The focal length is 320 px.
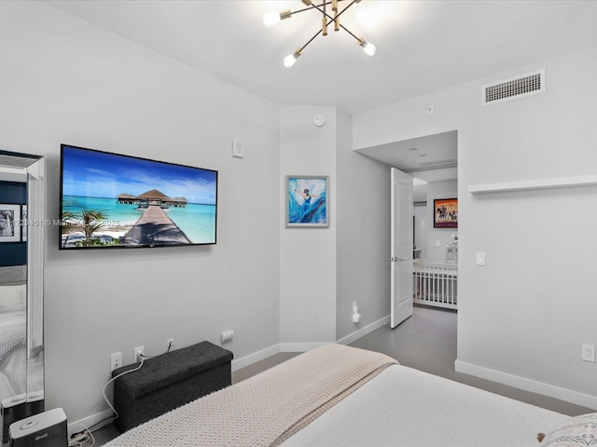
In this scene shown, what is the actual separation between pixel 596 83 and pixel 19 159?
3.83 m

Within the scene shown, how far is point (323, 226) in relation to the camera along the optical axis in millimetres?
3432

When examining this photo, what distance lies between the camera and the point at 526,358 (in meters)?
2.62

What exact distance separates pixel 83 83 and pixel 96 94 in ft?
0.30

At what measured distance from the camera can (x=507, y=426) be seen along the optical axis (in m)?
1.19

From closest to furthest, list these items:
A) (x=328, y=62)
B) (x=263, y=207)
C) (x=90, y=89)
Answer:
(x=90, y=89)
(x=328, y=62)
(x=263, y=207)

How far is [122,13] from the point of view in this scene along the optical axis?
6.64ft

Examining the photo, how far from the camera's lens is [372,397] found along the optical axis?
55.5 inches

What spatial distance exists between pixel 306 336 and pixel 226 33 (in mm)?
2899

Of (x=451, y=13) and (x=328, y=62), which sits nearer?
(x=451, y=13)

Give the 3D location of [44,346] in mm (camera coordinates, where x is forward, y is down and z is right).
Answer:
(1857, 722, -1486)

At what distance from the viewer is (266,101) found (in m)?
3.32

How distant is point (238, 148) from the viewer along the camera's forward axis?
3.02 m

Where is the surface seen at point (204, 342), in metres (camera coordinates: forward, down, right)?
(2.63, 0.99, -0.78)

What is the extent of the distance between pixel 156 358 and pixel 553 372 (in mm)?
3049

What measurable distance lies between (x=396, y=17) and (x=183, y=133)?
5.83 ft

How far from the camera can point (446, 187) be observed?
6.09 m

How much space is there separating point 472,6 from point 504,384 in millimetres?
2880

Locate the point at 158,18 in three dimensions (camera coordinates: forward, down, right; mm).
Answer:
(2078, -1345, -918)

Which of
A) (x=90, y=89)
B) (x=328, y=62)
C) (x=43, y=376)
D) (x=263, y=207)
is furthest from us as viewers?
(x=263, y=207)

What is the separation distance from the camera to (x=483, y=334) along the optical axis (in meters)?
2.84

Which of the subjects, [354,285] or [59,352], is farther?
[354,285]

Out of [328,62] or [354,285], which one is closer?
[328,62]
